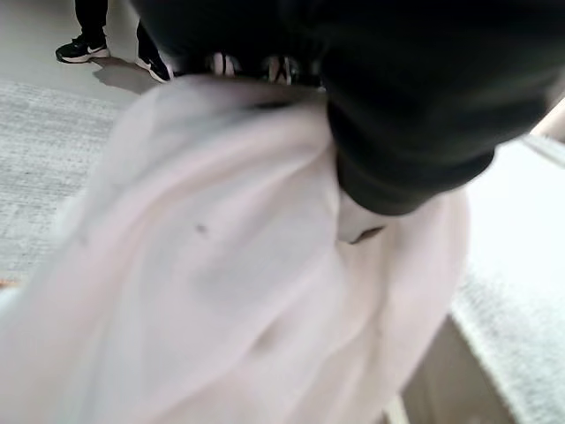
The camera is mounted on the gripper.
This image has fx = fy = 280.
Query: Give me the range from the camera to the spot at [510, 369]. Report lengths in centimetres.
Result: 25.5 cm
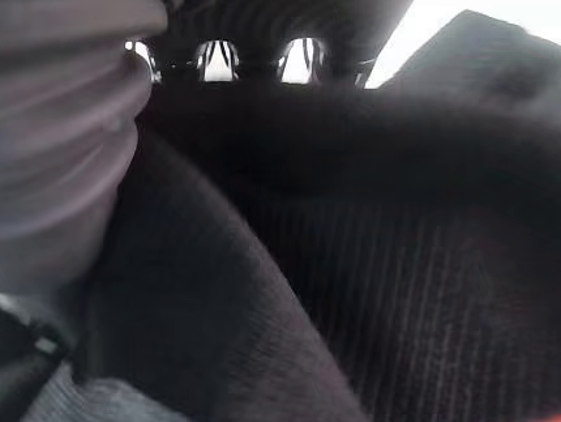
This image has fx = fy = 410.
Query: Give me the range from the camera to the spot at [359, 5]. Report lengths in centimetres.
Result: 8.4 cm
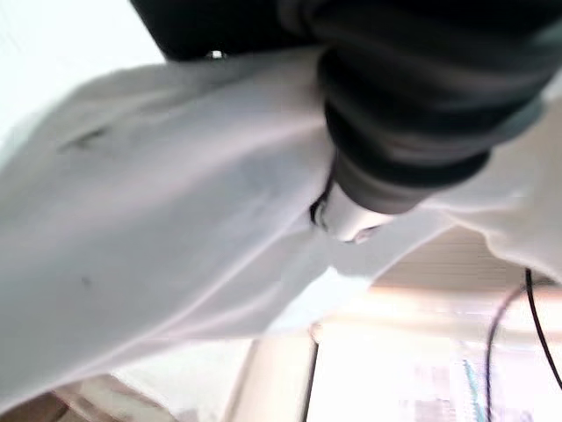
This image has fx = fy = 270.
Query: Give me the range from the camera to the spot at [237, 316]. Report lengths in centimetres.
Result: 12.6 cm
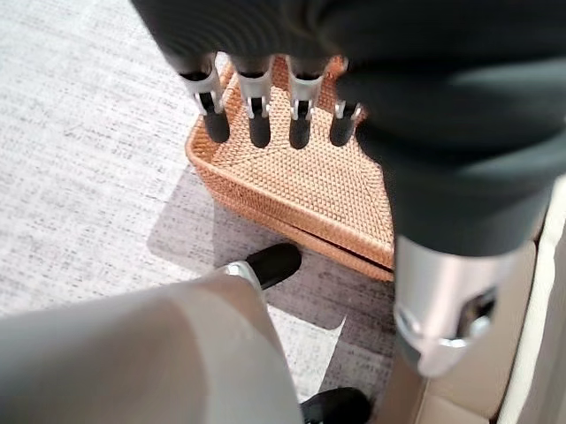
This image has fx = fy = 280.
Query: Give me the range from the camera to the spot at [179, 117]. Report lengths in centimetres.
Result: 59.3 cm
